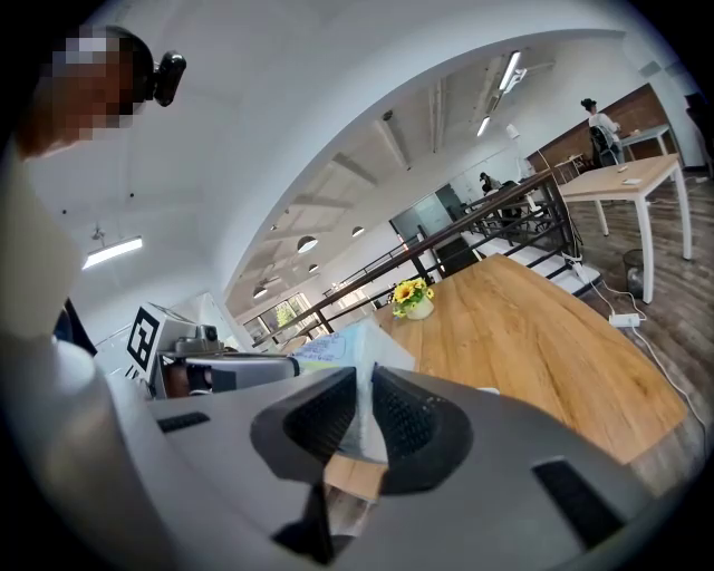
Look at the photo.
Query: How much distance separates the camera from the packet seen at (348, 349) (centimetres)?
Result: I'd estimate 11.9 centimetres.
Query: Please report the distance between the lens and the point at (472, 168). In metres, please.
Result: I'd estimate 4.645 metres.
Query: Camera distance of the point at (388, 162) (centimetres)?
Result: Somewhere near 469.2 centimetres.
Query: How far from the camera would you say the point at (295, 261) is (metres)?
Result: The camera is 6.558 metres from the point at (295, 261).
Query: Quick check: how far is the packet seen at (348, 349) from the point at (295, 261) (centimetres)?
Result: Approximately 707.3 centimetres.
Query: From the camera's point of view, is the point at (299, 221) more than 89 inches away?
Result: yes
